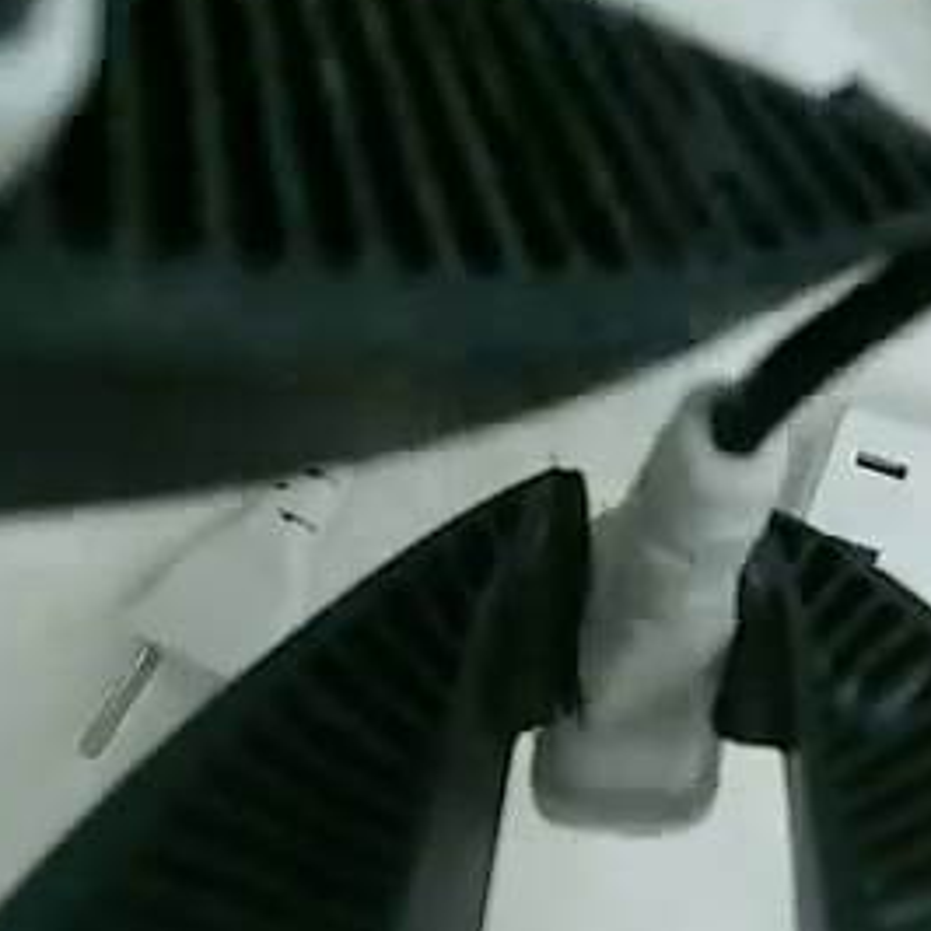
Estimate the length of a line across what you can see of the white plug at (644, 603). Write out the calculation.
True size ~ 1.2 cm
Edge pixels: (588, 591), (732, 622)
Apparent size = sqrt((732 - 588)**2 + (622 - 591)**2) = 147 px
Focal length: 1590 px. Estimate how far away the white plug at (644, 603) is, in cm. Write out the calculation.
Depth = focal length * true size / apparent size = 1590 * 1.2 / 147 = 13.0 cm
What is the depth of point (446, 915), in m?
0.098
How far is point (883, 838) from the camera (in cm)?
9.3
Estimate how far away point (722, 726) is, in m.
0.123
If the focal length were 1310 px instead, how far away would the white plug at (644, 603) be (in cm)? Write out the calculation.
Depth = focal length * true size / apparent size = 1310 * 1.2 / 147 = 10.7 cm
